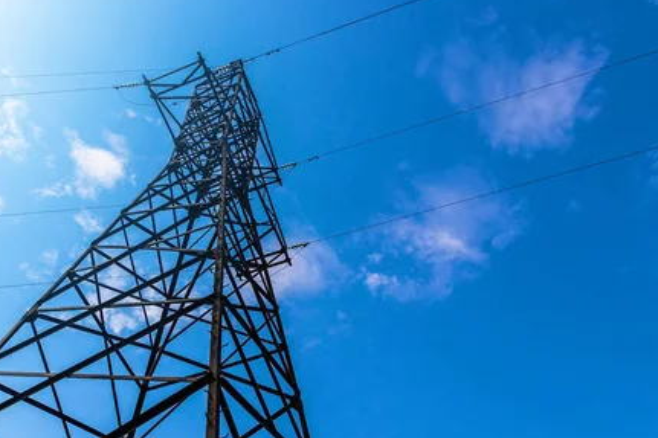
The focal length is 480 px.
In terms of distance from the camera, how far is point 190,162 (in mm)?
11520

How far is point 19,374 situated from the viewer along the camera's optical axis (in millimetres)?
6422

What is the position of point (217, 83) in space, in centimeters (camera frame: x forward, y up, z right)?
(1458, 420, -345)

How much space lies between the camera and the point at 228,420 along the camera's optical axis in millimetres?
5297

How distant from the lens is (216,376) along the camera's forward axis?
5164 mm

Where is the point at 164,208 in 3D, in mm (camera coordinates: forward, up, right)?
(9841, 230, -3429)

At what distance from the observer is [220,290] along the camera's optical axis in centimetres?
627

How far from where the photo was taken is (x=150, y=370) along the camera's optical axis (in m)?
7.93

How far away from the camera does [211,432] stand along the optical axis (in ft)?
15.3

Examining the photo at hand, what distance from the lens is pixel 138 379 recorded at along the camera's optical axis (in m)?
5.60

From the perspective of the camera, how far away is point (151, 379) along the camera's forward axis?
549 cm
